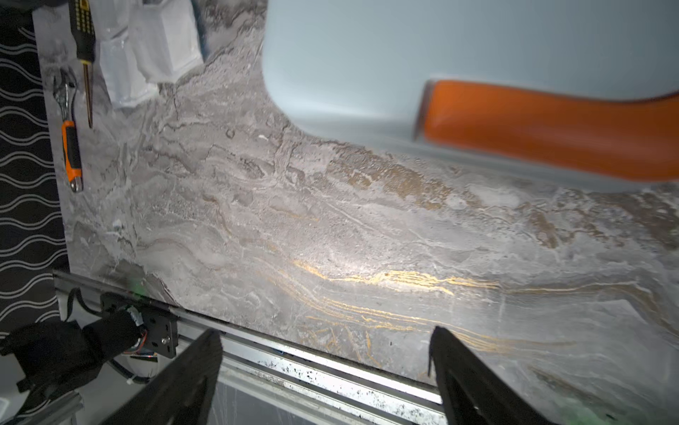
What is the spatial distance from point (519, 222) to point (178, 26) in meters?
0.441

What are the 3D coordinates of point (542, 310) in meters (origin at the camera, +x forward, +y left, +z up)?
(0.202, -0.182, -0.081)

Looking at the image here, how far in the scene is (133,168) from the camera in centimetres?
37.9

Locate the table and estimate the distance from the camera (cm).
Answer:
(331, 239), 26.6 cm

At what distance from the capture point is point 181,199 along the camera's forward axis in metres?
0.345

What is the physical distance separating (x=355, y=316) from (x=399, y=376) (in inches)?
2.98

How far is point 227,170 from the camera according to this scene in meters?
0.309

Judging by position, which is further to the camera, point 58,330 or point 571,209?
point 58,330

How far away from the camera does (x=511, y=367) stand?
21.5 centimetres

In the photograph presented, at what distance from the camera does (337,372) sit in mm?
285

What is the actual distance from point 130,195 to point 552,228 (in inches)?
21.48

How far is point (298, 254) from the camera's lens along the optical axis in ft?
0.933

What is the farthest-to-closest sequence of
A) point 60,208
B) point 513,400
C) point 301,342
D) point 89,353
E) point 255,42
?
point 60,208
point 89,353
point 301,342
point 255,42
point 513,400

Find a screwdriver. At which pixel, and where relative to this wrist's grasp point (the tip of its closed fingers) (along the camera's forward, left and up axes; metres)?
(82, 33), offset (0.274, 0.385, 0.305)

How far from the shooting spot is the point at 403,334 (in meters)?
0.249

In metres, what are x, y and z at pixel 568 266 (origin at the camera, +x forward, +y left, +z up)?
(0.193, -0.194, -0.044)

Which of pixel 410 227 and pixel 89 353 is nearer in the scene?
pixel 410 227

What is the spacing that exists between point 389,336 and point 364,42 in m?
0.256

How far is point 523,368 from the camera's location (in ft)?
0.696
